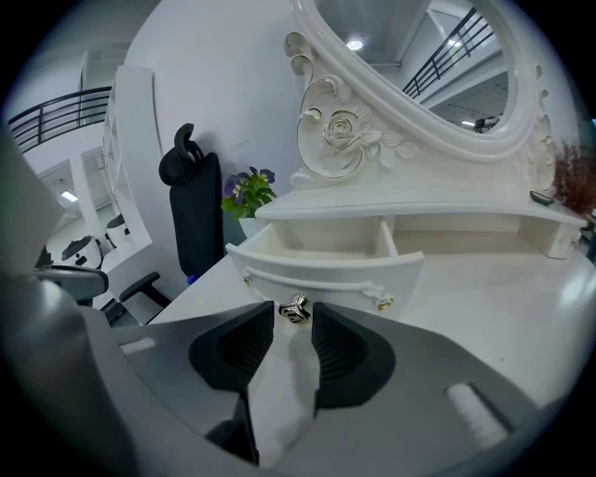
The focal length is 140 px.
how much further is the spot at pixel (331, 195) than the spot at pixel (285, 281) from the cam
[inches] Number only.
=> 3.5
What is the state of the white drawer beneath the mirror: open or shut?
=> Open
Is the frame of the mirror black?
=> No, it is white.
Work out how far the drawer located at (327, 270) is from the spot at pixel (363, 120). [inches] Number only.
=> 9.4
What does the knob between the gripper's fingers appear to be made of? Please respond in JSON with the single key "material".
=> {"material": "metal"}
